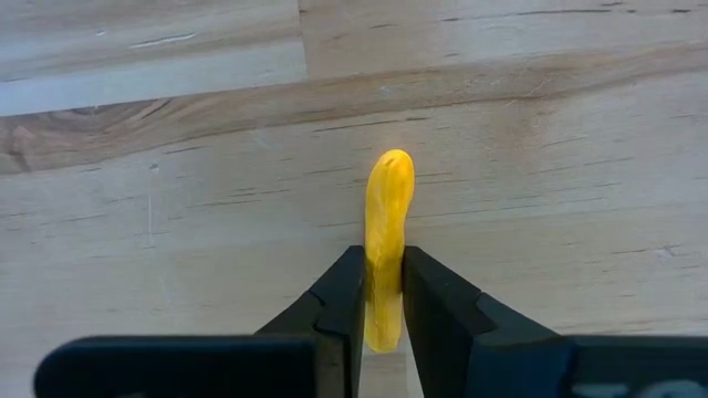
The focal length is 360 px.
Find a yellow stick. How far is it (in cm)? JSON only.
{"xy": [386, 239], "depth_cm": 9.8}
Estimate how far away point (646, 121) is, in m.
0.093
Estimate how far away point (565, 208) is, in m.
0.104
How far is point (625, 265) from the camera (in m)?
0.113
